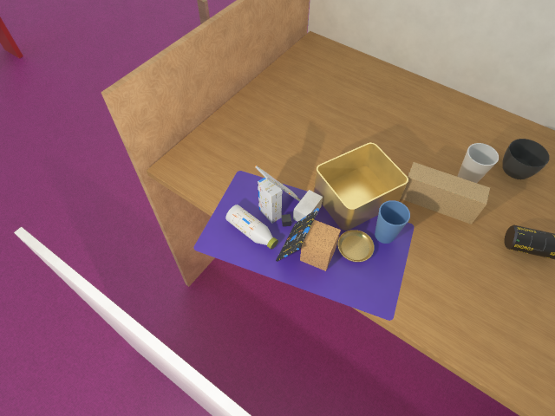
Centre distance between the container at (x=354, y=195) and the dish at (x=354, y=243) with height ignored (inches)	7 in
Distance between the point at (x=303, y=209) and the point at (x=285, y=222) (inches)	2 in
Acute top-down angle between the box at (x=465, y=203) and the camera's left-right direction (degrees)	25 deg
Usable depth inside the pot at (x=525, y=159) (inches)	3 in
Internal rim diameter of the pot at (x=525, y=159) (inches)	4 in
